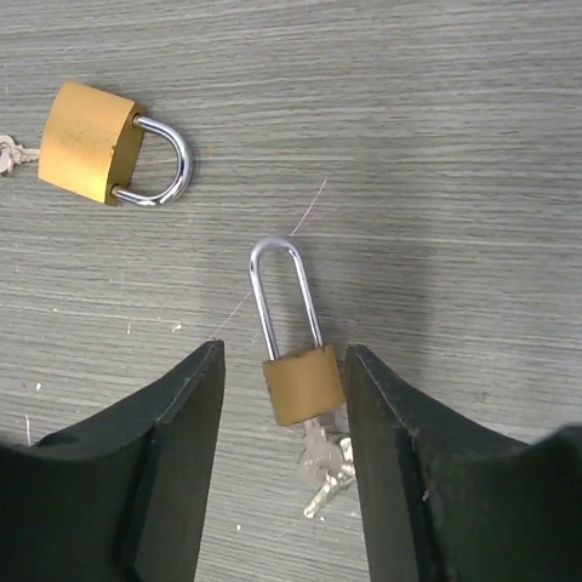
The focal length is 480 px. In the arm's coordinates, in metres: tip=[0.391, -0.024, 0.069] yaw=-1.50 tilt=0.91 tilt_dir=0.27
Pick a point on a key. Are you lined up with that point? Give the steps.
Key: pixel (4, 154)
Where the gripper would land if lowered straight down: (315, 341)
Gap right in the image ≈ -0.162 m
Gap up in the image ≈ 0.091 m
Image right, in the arm's axes = (cos(yaw), sin(yaw)) = (cos(-1.50), sin(-1.50)) = (0.071, -0.997)
Image up, in the arm's axes = (-sin(yaw), cos(yaw)) = (0.997, 0.071)
Move = gap right × image right + gap up × image up = -0.162 × (0.071, -0.997) + 0.091 × (0.997, 0.071) = (0.079, 0.168) m
New position = tip + move = (0.391, -0.024) + (0.079, 0.168) = (0.470, 0.144) m
Distance to move = √(0.079² + 0.168²) = 0.186 m
Lined up (within 0.02 m)? 0.186 ≥ 0.02, so no
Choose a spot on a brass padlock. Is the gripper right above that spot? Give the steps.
Brass padlock: pixel (93, 130)
Where the gripper would land if lowered straight down: (315, 341)
Gap right in the image ≈ -0.097 m
Gap up in the image ≈ 0.092 m
Image right, in the arm's axes = (cos(yaw), sin(yaw)) = (cos(-1.50), sin(-1.50)) = (0.071, -0.997)
Image up, in the arm's axes = (-sin(yaw), cos(yaw)) = (0.997, 0.071)
Move = gap right × image right + gap up × image up = -0.097 × (0.071, -0.997) + 0.092 × (0.997, 0.071) = (0.085, 0.103) m
New position = tip + move = (0.391, -0.024) + (0.085, 0.103) = (0.476, 0.079) m
Distance to move = √(0.085² + 0.103²) = 0.134 m
Lined up (within 0.02 m)? 0.134 ≥ 0.02, so no
